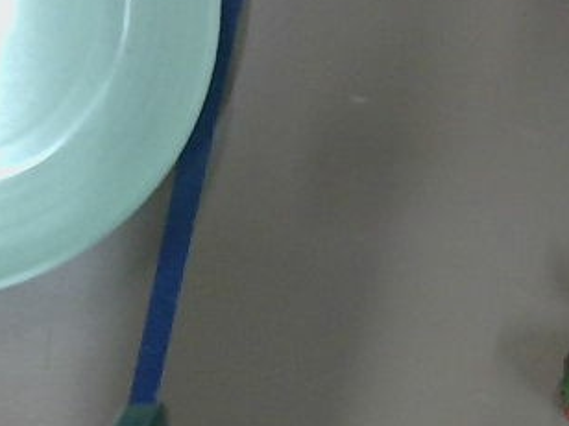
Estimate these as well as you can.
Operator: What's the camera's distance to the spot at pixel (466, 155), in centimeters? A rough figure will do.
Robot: 30 cm from the camera.
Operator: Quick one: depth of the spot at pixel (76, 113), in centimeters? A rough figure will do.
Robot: Roughly 28 cm from the viewpoint.
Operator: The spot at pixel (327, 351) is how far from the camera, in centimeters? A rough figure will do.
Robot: Somewhere near 32 cm.
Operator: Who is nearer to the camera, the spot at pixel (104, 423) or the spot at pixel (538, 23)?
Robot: The spot at pixel (538, 23) sits closer.
